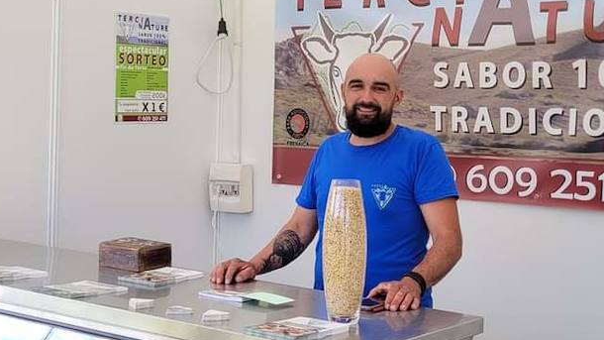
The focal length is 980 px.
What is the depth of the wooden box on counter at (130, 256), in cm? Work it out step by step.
Edges: (98, 255), (172, 255)
Actual size ≈ 20.7 cm
Size in the image = 172 - 98 = 74 px
Depth = focal length * actual size / size in the image = 980 * 20.7 / 74 = 274.1 cm
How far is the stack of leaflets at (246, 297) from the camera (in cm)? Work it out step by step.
Edges: (199, 294), (294, 302)
Actual size ≈ 23.3 cm
Size in the image = sqrt((294 - 199)^2 + (302 - 294)^2) = 95 px
Depth = focal length * actual size / size in the image = 980 * 23.3 / 95 = 240.4 cm
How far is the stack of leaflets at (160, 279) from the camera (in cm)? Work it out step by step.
Edges: (120, 285), (200, 271)
Actual size ≈ 21.6 cm
Size in the image = sqrt((200 - 120)^2 + (285 - 271)^2) = 81 px
Depth = focal length * actual size / size in the image = 980 * 21.6 / 81 = 261.3 cm
